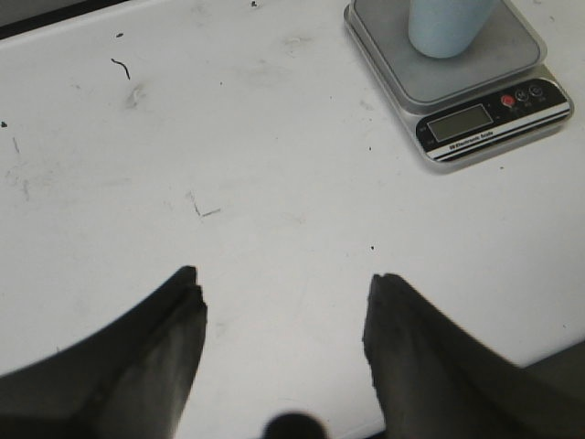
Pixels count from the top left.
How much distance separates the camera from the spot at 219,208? roughly 15.5 in
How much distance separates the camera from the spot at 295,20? roughly 18.9 in
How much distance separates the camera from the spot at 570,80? roughly 17.1 in
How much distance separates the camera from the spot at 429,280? roughly 14.3 in
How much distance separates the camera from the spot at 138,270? roughly 14.8 in
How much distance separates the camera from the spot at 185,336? roughly 4.0 in
